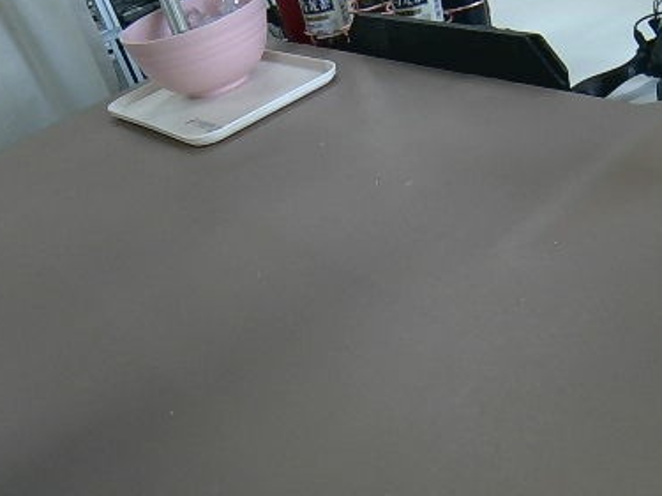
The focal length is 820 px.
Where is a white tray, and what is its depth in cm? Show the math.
Position in the image: (283, 76)
Endpoints: (139, 123), (333, 71)
Size in pixels = sqrt((333 - 139)^2 + (123 - 71)^2) = 201 px
Real size: about 26.0 cm
Depth = focal length * real size / size in pixels = 820 * 26.0 / 201 = 106.1 cm
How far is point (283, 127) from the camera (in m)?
0.94
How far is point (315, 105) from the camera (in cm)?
96.7
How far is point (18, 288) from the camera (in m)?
0.78
